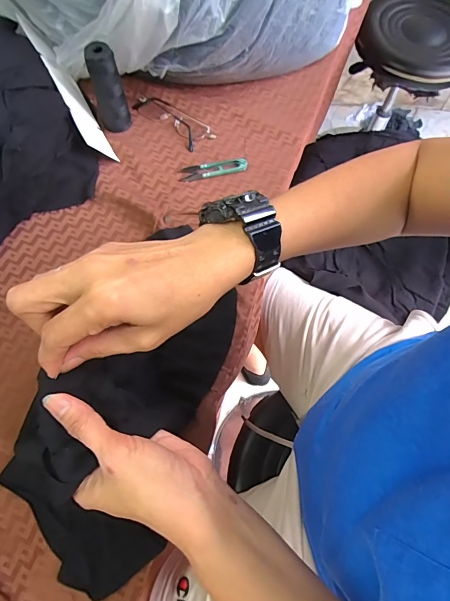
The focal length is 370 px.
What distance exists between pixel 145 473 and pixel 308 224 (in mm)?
207

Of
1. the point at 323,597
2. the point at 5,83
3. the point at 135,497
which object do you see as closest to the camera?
the point at 135,497

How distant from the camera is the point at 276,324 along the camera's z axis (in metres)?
0.579

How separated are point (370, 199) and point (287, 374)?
0.338 metres

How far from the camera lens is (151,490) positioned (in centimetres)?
22.8

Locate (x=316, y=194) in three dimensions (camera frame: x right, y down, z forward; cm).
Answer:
(7.2, -8.3, 28.7)

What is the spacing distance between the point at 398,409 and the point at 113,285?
23.3 centimetres

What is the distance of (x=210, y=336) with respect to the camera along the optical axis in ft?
1.458

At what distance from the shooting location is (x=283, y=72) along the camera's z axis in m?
0.606

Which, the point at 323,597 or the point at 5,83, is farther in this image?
the point at 5,83

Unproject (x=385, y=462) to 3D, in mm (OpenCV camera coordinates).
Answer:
(131, 131, 299)

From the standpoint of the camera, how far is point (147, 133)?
0.565m

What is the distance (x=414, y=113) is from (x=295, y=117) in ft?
3.578

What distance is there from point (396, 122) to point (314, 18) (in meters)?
1.013

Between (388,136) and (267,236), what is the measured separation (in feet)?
2.061

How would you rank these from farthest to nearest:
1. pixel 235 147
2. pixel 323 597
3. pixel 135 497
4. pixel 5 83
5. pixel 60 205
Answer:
pixel 235 147 > pixel 60 205 > pixel 5 83 > pixel 323 597 > pixel 135 497

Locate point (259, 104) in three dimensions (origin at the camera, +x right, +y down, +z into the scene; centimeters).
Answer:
(5.6, -31.4, 58.8)

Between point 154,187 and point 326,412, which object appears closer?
point 326,412

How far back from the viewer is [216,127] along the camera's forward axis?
0.572 meters

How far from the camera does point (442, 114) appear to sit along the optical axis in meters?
1.403

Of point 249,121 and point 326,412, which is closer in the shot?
point 326,412

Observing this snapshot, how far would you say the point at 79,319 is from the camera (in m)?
0.216

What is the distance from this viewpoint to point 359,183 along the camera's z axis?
29.6 cm
